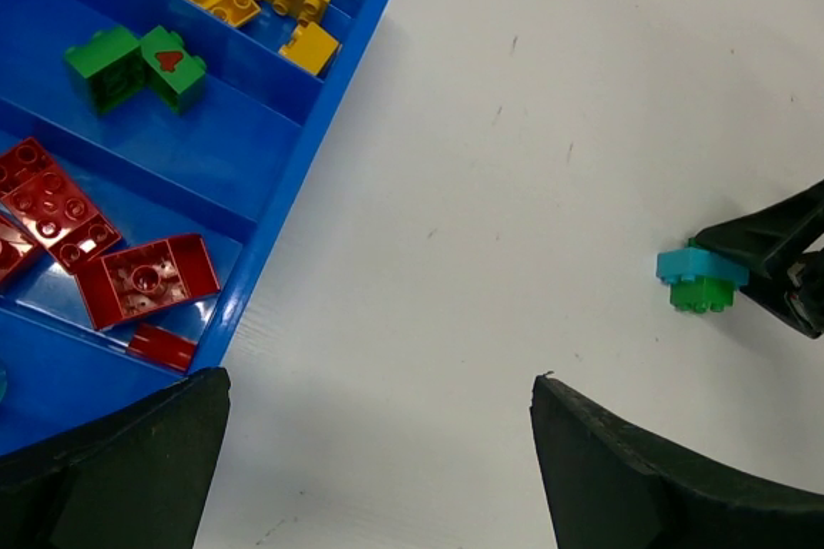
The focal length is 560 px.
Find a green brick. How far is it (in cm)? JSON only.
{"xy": [106, 67], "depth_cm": 26.1}
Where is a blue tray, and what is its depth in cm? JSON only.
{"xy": [217, 171], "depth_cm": 32.0}
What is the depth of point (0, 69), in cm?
28.3
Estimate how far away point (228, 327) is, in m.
0.242
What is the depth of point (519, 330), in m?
0.394
